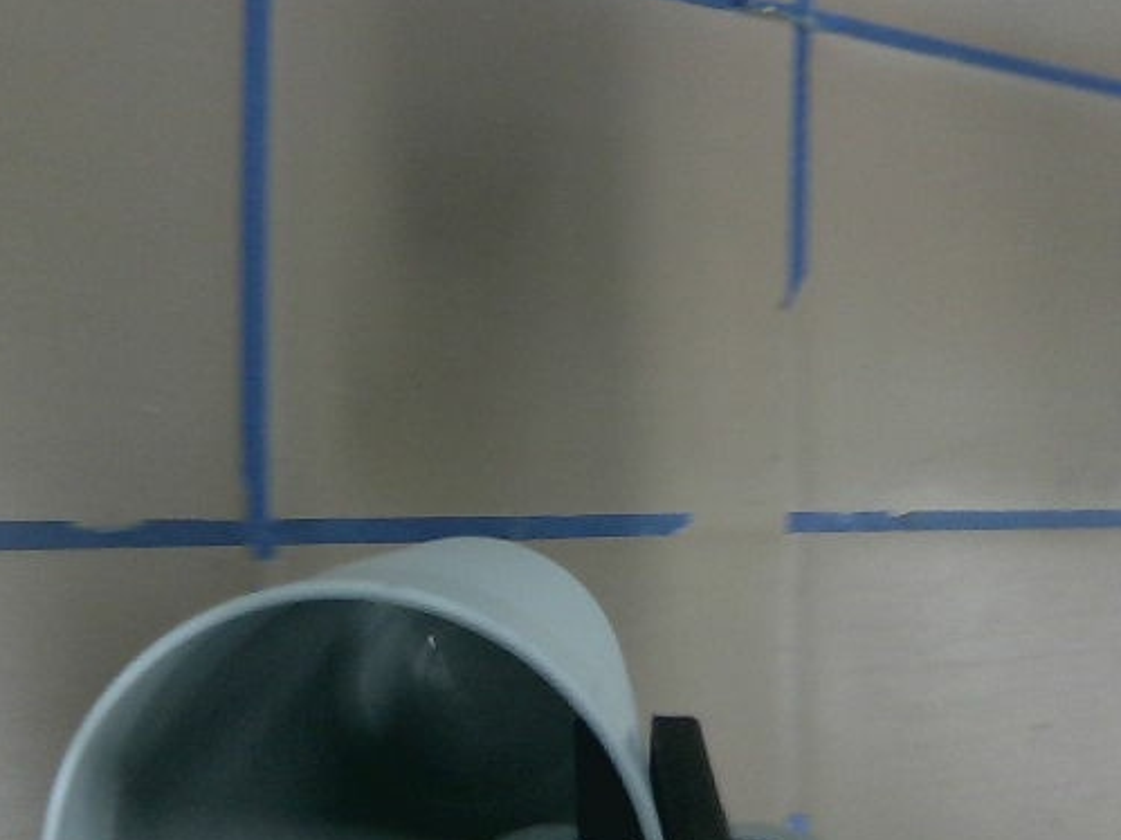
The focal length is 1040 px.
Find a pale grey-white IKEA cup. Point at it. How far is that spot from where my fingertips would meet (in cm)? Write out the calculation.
Where the fingertips would meet: at (636, 781), depth ≈ 16.0 cm
Pale grey-white IKEA cup: at (358, 719), depth ≈ 21.5 cm
Forward = object depth - fingertip depth = 21.5 - 16.0 = 5.5 cm
Right of the fingertips ≈ -5.4 cm
Down from the fingertips ≈ 0.7 cm
Total distance = sqrt(forward^2 + right^2 + down^2) = sqrt(5.5^2 + (-5.4)^2 + 0.7^2) = 7.7 cm
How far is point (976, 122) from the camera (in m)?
0.452
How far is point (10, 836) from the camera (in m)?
0.361
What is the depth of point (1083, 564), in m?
0.466
